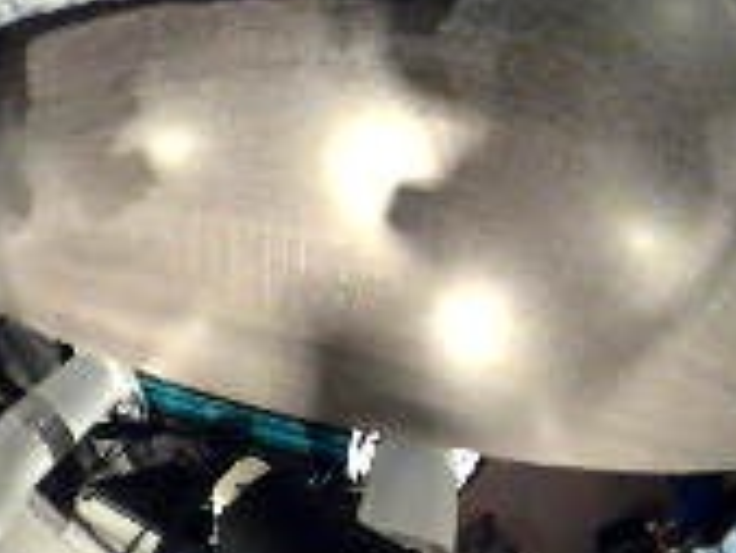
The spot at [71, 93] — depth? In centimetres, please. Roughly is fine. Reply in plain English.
The spot at [71, 93] has a depth from the camera of 15 centimetres.
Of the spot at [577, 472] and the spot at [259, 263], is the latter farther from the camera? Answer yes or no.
No.
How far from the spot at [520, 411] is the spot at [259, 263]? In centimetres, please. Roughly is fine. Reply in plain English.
The distance of the spot at [259, 263] from the spot at [520, 411] is about 18 centimetres.
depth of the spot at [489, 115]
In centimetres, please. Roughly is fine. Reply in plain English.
The spot at [489, 115] appears at a camera distance of 13 centimetres.
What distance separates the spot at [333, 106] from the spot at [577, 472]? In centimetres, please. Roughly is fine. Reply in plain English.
From the spot at [333, 106] to the spot at [577, 472] it is 175 centimetres.
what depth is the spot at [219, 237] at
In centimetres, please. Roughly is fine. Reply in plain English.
The depth of the spot at [219, 237] is 18 centimetres.
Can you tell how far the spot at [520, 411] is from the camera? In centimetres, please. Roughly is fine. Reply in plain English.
Relative to the camera, the spot at [520, 411] sits at a depth of 19 centimetres.
